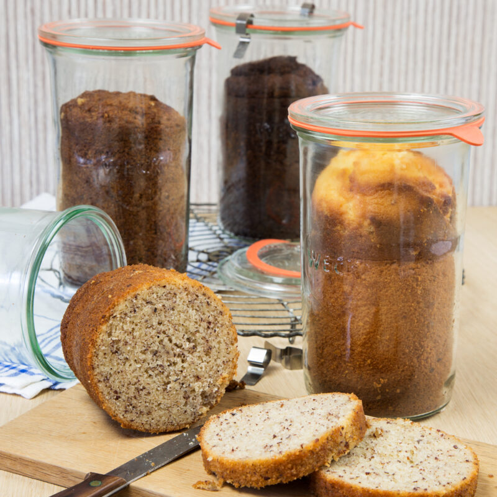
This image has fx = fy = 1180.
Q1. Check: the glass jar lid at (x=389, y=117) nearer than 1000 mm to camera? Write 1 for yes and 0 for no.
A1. 1

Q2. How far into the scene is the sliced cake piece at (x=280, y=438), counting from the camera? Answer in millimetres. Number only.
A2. 616

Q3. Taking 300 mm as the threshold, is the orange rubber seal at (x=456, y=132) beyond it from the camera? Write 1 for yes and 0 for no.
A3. 1

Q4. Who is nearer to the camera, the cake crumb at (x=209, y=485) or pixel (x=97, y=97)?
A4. cake crumb at (x=209, y=485)

